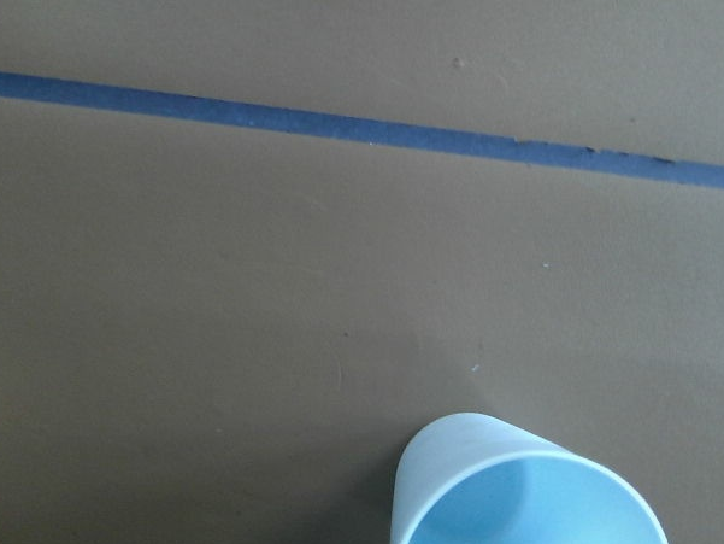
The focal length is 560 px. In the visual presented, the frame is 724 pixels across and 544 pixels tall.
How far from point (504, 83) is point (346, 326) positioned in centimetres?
12.0

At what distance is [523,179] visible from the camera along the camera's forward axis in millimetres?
232

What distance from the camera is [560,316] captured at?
0.232 meters

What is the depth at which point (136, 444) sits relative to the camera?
22.4cm

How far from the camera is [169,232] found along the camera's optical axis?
226mm

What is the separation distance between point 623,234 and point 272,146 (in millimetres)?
150

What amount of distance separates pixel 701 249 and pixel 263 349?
0.188 meters

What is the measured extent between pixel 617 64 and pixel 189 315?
0.206 metres

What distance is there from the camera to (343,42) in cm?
23.0

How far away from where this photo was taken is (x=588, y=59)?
234mm

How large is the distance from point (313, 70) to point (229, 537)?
19.1cm

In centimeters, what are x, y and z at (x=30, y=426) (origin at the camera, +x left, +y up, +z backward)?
(13.1, -6.1, -22.2)

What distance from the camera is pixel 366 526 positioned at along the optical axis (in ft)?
0.745

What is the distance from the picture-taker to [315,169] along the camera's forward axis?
0.751 feet

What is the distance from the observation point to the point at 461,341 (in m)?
0.230

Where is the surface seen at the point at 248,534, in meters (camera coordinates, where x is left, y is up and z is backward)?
(0.045, -0.105, -0.225)

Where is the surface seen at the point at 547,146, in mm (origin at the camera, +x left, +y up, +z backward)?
(-77, 52, -233)

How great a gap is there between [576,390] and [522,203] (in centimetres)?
8.1
